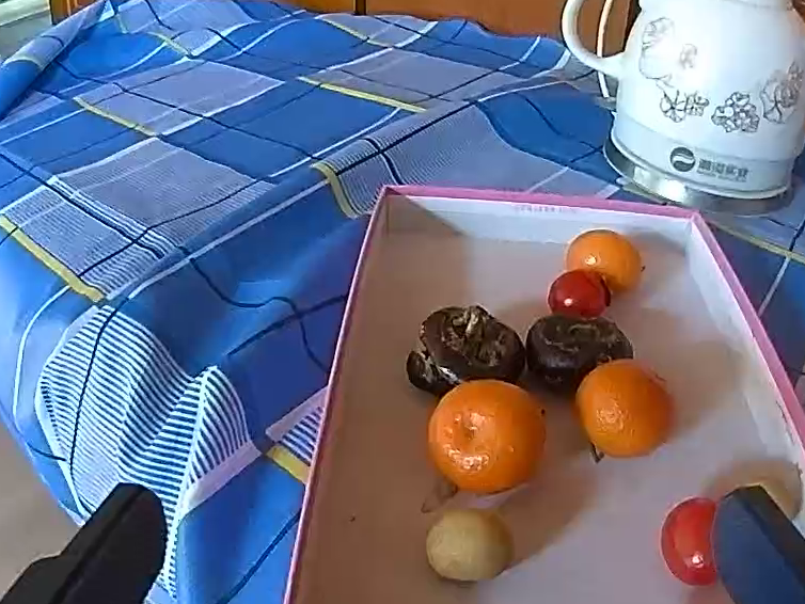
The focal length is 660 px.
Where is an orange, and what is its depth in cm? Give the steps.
Position in the image: (487, 426)
Edge pixels: (427, 436), (545, 436)
Size in pixels = 545 - 427 = 118 px
Real size ~ 4.1 cm
Depth = focal length * real size / size in pixels = 660 * 4.1 / 118 = 22.9 cm
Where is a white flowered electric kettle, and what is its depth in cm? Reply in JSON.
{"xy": [719, 74], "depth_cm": 38.5}
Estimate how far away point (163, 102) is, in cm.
55.6
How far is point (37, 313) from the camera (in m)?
0.319
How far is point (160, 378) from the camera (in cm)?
27.1
